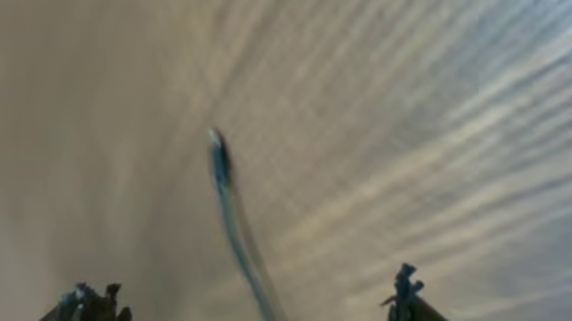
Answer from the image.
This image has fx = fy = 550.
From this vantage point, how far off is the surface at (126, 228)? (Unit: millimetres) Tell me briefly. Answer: Around 421 mm.
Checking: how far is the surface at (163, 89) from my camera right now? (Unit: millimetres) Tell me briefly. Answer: About 349 mm from the camera.
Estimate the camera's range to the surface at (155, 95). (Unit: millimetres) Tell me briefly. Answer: Approximately 358 mm.
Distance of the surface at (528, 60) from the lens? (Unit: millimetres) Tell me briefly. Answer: 196 mm or so.
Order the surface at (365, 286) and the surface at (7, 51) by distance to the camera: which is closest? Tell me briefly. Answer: Should be the surface at (365, 286).
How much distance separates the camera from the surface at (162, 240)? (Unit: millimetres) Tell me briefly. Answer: Depth: 387 mm.
